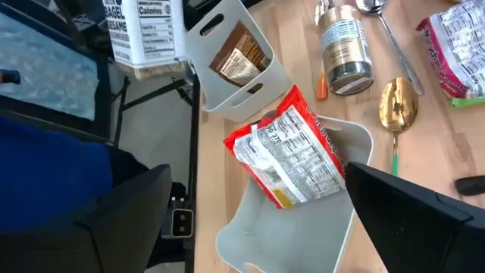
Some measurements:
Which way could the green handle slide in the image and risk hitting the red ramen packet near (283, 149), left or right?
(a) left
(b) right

a

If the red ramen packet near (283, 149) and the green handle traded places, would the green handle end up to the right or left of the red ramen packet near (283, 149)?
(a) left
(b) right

a

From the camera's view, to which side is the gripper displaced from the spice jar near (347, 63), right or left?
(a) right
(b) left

b

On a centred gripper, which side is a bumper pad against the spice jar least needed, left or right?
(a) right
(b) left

b

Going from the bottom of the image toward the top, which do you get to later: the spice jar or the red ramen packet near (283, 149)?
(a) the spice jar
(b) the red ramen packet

a

